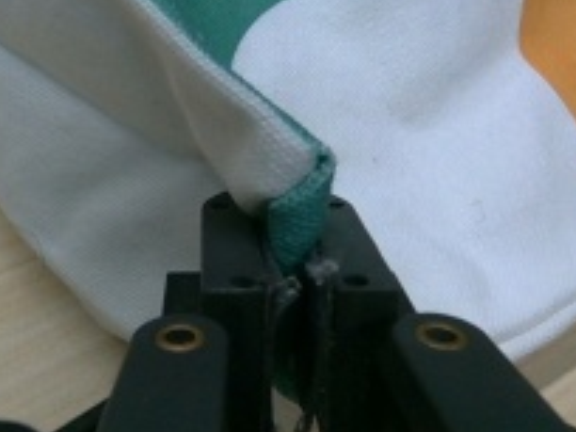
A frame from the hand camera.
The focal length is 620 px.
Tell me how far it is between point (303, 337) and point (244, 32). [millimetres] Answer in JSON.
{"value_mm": 136}

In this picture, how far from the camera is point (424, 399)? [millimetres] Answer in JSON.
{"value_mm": 64}

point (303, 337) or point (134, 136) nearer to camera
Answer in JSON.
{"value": "point (303, 337)"}

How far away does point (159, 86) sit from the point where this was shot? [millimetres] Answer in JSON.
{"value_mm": 100}

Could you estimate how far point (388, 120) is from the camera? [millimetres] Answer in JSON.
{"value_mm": 185}

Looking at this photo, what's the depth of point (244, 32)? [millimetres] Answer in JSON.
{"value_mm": 197}

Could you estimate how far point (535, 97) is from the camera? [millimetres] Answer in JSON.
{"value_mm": 209}

